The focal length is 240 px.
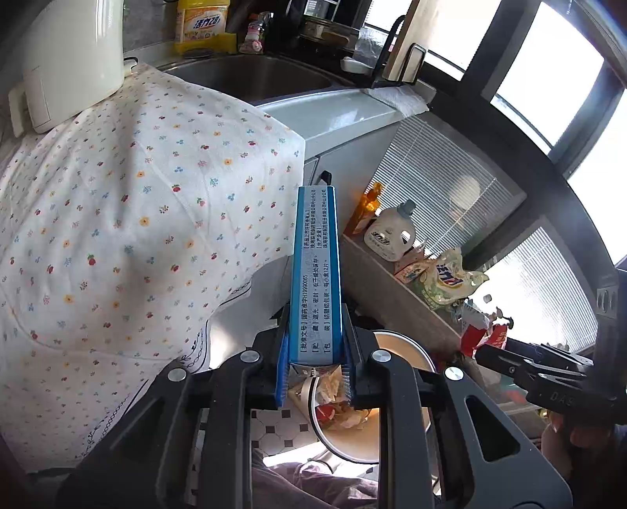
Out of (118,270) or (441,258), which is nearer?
(118,270)

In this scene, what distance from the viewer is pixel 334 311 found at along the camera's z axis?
0.10m

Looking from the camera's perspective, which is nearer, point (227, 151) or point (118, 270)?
point (118, 270)

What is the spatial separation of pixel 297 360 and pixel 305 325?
1.6 centimetres

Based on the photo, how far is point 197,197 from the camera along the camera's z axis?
17.4 cm

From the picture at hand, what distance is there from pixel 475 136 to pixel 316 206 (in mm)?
643

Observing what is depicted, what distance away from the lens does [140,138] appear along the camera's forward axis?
0.18 meters

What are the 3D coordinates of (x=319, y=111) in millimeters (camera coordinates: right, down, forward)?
(9, -197, 301)

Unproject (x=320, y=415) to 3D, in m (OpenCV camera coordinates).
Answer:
(0.018, 0.389, 0.472)

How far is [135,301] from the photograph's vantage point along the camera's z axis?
163 mm

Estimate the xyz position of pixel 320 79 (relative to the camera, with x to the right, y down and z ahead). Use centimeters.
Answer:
(1.6, -37.7, 43.3)

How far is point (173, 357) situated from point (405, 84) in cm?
76.1

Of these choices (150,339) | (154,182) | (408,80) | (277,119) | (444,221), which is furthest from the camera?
(444,221)

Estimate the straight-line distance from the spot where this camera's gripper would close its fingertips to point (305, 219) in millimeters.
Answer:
52

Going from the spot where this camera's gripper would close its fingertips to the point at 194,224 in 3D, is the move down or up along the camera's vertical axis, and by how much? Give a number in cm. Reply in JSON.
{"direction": "up", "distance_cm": 5.6}

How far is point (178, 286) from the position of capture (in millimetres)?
201

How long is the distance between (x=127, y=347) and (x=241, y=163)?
0.22 m

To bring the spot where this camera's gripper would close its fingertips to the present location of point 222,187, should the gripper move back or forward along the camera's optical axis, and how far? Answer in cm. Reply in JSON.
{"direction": "forward", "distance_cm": 5.8}

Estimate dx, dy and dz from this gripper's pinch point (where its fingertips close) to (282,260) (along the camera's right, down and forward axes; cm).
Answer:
(-6.8, -1.3, 40.7)

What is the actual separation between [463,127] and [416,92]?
0.16 metres

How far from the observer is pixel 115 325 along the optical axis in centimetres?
15.3

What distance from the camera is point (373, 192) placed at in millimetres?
759

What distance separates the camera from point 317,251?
0.12 meters

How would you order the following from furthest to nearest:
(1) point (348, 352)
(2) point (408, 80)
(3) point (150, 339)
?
(2) point (408, 80) > (3) point (150, 339) > (1) point (348, 352)

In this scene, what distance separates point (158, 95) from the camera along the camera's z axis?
0.22m

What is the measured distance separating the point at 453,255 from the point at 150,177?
2.643 ft
